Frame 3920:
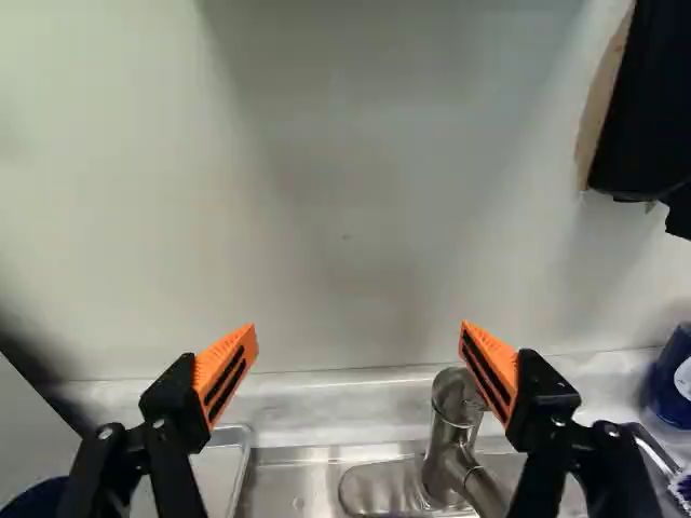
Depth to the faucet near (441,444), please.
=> About 26.0 centimetres
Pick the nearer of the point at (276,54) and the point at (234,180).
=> The point at (276,54)
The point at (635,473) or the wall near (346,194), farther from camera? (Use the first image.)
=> The wall near (346,194)
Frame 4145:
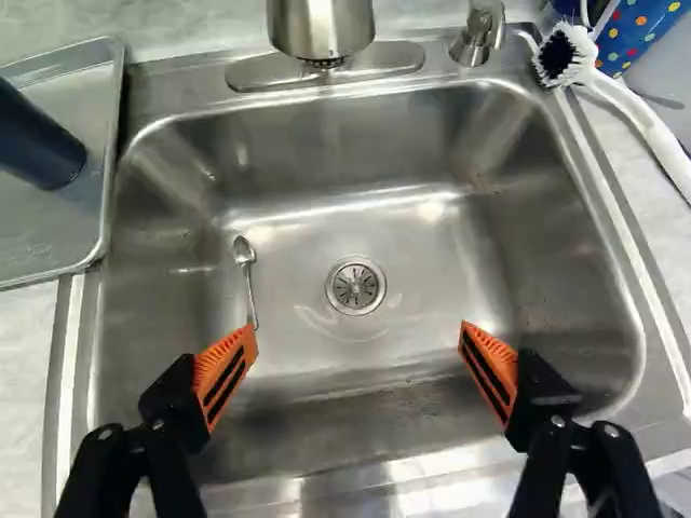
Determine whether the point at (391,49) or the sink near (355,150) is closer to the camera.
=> The point at (391,49)
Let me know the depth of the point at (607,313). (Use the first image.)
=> About 33.9 centimetres
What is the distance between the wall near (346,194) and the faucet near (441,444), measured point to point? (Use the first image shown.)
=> About 27.0 centimetres
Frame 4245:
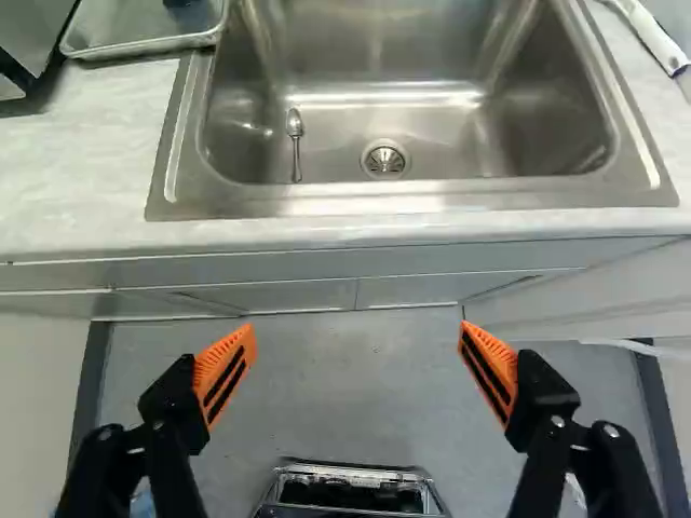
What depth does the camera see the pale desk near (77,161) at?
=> About 30.5 centimetres
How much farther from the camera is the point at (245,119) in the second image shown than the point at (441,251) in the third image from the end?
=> 5.0 centimetres
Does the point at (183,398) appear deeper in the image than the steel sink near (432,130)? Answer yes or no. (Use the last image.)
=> No
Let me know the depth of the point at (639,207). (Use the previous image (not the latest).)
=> About 28.9 centimetres
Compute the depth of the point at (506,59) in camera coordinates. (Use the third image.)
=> About 51.1 centimetres
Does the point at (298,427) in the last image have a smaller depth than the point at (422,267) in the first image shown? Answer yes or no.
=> No
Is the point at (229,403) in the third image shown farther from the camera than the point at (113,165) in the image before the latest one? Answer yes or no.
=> Yes
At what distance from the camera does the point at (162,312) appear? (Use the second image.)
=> About 32.8 centimetres
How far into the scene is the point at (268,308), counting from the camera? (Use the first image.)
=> About 32.4 centimetres
